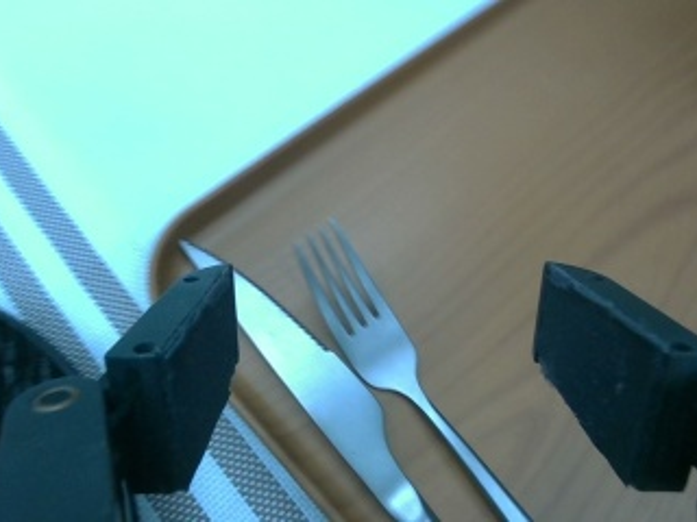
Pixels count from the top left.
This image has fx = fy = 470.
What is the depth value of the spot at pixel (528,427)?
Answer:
16.8 cm, roughly.
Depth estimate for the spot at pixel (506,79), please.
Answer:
The spot at pixel (506,79) sits about 24.8 cm away.
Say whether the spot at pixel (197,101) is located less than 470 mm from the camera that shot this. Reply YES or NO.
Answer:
YES
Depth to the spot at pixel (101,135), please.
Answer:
Roughly 22.3 cm.
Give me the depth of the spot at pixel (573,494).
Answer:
The depth is 15.8 cm.
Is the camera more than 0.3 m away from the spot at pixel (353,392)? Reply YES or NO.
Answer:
NO
